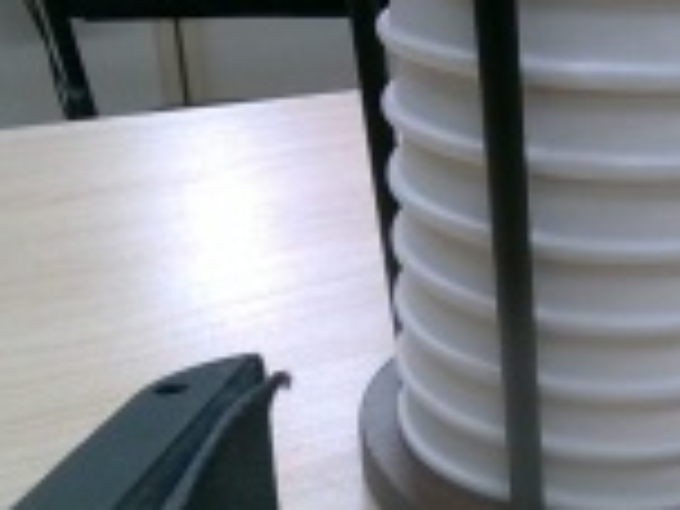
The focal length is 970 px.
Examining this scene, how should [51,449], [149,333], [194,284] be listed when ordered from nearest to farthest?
[51,449]
[149,333]
[194,284]

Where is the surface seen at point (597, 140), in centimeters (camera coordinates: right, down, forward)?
(4.1, -1.8, 15.3)

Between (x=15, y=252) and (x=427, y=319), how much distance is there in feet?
0.676

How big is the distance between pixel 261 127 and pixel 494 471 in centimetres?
32.7

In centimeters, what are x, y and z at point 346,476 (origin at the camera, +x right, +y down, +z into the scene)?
(0.2, 5.1, 22.4)

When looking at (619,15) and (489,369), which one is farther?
(489,369)

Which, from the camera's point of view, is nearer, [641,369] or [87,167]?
[641,369]

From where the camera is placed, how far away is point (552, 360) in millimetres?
173

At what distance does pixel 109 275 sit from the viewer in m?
0.338

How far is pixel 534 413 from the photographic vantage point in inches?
6.82

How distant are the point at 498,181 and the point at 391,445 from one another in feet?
0.267

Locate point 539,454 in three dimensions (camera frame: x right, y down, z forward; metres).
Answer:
(0.037, 0.037, 0.178)

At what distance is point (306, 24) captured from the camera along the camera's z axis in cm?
162.6

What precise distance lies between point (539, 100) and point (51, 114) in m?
1.516

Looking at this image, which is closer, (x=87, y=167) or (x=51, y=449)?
(x=51, y=449)

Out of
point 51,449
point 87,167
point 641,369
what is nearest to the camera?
point 641,369

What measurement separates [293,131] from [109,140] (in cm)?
8.2

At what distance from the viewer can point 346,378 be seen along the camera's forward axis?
10.45 inches

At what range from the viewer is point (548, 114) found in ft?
0.508

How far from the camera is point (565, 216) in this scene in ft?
0.527

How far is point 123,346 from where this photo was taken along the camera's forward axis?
0.289 metres

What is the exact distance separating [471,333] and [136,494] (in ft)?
0.369

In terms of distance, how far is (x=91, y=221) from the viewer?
0.381 meters
